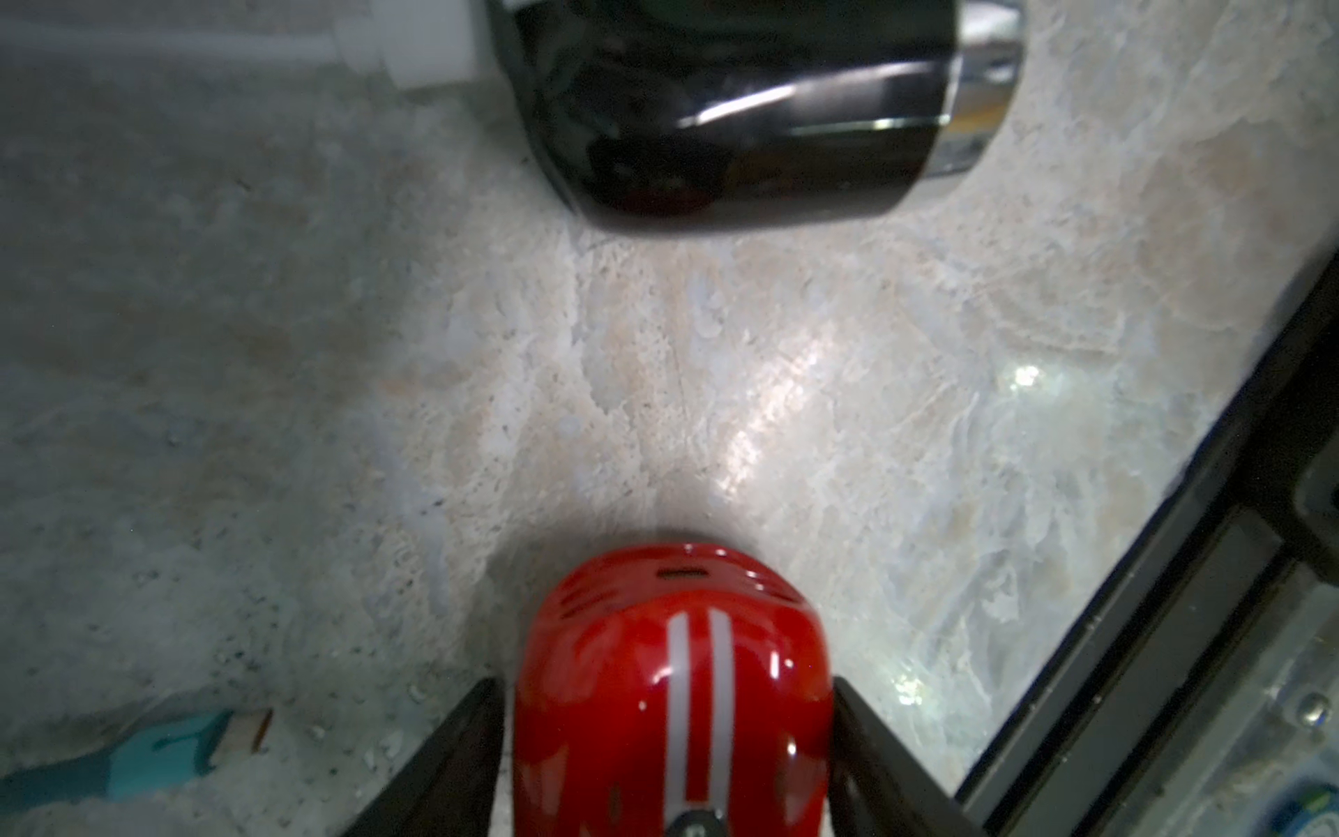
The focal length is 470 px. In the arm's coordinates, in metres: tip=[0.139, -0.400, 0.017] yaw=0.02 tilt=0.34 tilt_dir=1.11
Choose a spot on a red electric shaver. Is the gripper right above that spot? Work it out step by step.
Red electric shaver: at (674, 653)
Where the gripper would land: (661, 692)
Gap right in the picture ≈ -0.003 m
Gap up in the picture ≈ 0.024 m
Picture right, in the arm's axes = (cos(yaw), sin(yaw)) = (cos(0.02), sin(0.02)) = (1.000, 0.020)
Picture up, in the arm's axes = (-sin(yaw), cos(yaw)) = (-0.020, 1.000)
Move = gap right × picture right + gap up × picture up = -0.003 × (1.000, 0.020) + 0.024 × (-0.020, 1.000) = (-0.003, 0.024) m
Goal = tip + move = (0.139, -0.400) + (-0.003, 0.024) = (0.136, -0.376) m
Length of the move = √((-0.003)² + 0.024²) = 0.024 m
Lined up (within 0.02 m)? 0.024 ≥ 0.02, so no
